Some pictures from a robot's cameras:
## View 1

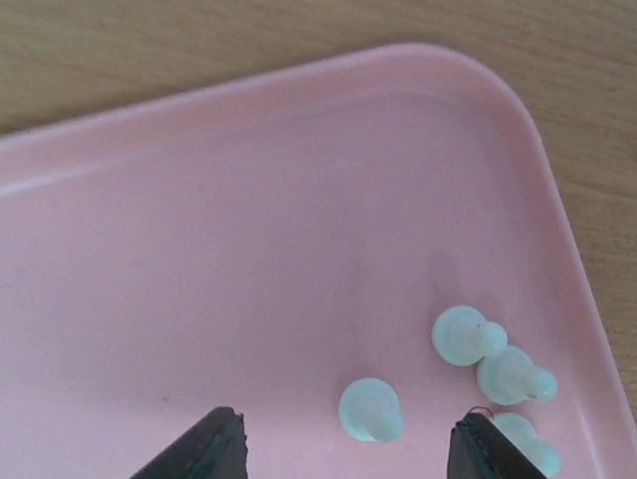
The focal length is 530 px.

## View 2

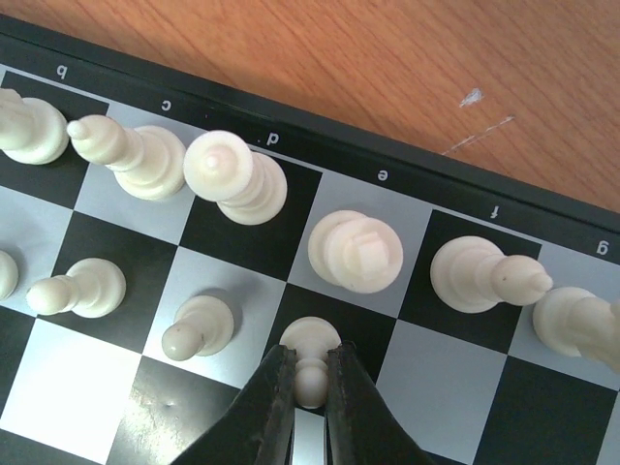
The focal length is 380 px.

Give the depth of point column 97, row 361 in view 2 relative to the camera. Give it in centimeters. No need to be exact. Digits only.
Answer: 10
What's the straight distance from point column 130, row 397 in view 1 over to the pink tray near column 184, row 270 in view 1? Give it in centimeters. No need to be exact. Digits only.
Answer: 3
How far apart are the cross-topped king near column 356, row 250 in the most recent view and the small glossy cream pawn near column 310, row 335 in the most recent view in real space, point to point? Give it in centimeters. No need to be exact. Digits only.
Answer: 4
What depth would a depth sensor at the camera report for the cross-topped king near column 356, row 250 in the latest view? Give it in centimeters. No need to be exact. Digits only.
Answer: 6
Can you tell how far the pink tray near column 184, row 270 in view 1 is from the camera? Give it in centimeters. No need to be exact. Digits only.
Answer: 14
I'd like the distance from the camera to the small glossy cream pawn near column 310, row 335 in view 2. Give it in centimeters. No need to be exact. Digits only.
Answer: 9
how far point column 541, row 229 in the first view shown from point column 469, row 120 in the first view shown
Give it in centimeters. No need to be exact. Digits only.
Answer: 4
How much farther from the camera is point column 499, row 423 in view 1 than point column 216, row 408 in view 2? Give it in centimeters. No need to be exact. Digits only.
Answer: 3
